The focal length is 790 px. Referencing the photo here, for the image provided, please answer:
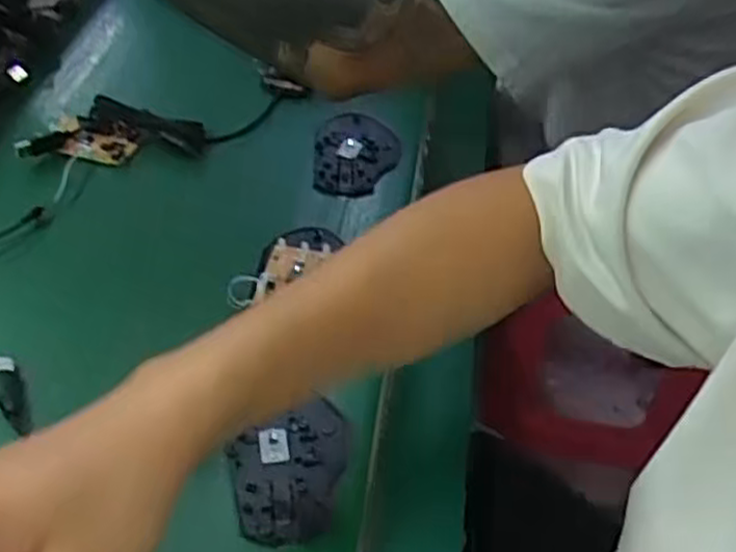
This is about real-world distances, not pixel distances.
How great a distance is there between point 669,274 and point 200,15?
0.37 metres

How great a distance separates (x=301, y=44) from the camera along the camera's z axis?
541 mm

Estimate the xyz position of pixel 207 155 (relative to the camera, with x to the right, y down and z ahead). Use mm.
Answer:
(-151, -113, 738)

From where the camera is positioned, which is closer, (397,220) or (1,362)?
(397,220)

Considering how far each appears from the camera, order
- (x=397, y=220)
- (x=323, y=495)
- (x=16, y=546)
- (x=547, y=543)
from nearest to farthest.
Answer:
(x=16, y=546), (x=397, y=220), (x=323, y=495), (x=547, y=543)

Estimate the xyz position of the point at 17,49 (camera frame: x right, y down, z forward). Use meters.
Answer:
(-0.380, -0.245, 0.848)

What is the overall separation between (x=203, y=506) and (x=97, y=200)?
36.0 cm

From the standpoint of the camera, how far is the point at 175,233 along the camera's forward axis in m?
0.74

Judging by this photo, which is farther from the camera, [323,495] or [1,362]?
[1,362]

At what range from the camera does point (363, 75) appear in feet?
1.89

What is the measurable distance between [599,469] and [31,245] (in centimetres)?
86.5

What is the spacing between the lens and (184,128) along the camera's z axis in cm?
72.3

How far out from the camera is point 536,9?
536mm

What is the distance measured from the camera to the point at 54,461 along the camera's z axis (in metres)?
0.28

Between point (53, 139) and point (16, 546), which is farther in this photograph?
point (53, 139)

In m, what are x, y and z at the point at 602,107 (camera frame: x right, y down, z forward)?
(0.222, -0.159, 0.745)

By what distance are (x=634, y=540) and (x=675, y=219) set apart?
0.20 meters

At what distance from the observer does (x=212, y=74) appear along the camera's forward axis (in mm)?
844

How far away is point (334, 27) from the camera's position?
528mm

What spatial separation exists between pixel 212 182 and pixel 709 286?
0.52m

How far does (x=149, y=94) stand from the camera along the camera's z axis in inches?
36.48

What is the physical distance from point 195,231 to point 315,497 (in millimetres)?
367

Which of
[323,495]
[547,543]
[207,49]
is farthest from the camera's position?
[207,49]
